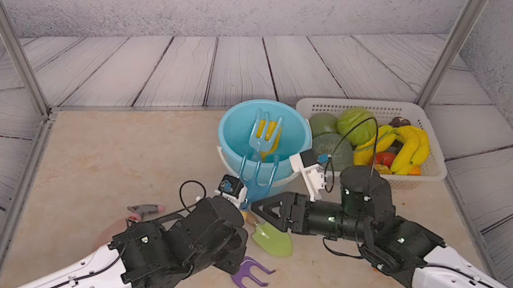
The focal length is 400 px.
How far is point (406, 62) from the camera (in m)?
1.15
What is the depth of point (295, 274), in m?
0.90
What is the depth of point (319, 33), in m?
1.07
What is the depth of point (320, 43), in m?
1.10
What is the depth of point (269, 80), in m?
1.19
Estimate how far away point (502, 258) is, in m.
0.93
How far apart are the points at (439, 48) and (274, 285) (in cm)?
79.0
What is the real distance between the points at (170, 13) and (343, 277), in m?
0.76
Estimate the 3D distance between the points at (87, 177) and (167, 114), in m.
0.31
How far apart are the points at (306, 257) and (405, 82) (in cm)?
65.0
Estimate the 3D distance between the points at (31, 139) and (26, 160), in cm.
7.6
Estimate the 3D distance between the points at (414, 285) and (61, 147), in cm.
95.9
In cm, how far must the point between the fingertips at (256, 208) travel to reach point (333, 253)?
14.9
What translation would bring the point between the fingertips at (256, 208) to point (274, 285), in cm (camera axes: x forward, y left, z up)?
15.4, -5.7, -19.8
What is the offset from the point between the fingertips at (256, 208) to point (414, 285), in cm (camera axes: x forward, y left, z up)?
-18.0, -19.5, -7.3
